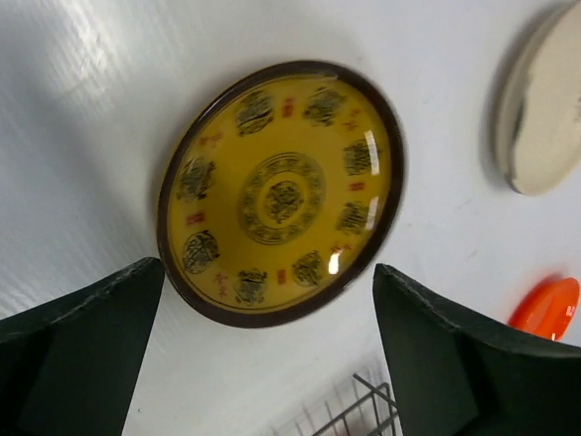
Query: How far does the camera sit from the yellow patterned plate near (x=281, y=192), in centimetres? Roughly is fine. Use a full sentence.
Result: From the lens, the yellow patterned plate near (x=281, y=192) is about 21 centimetres away.
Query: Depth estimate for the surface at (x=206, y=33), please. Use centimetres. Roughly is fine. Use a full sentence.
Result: Relative to the camera, the surface at (x=206, y=33) sits at a depth of 17 centimetres.
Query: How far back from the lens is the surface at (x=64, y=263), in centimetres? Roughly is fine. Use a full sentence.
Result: Along the camera's viewing axis, the surface at (x=64, y=263) is 17 centimetres out.
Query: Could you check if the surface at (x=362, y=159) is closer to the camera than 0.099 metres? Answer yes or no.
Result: no
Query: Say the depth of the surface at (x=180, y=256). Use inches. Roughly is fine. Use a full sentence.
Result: In this image, the depth of the surface at (x=180, y=256) is roughly 8 inches.
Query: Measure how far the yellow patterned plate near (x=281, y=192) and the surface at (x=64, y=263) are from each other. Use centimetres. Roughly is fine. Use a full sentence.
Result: Measured point to point, the yellow patterned plate near (x=281, y=192) and the surface at (x=64, y=263) are 11 centimetres apart.
